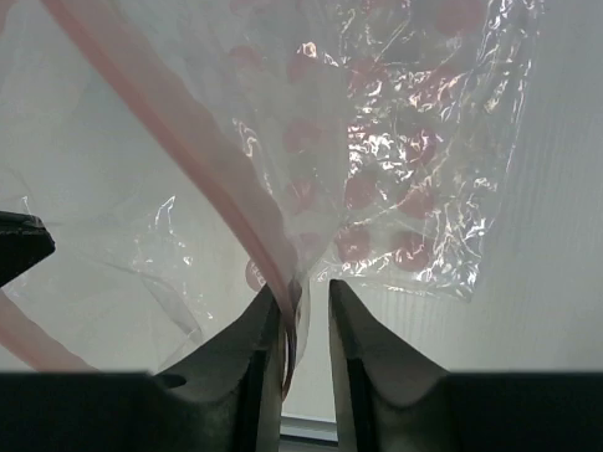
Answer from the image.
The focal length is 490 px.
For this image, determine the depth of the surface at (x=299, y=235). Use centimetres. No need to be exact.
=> I'd estimate 35 centimetres.
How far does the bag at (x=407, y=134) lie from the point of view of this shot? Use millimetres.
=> Maybe 318 millimetres.
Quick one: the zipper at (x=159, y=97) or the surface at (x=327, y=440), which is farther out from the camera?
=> The surface at (x=327, y=440), I'd say.
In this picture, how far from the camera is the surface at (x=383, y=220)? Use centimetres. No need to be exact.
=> 34 centimetres, roughly.
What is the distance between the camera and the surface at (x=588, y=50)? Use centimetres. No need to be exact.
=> It's 29 centimetres away.
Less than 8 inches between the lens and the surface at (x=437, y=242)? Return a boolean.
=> false
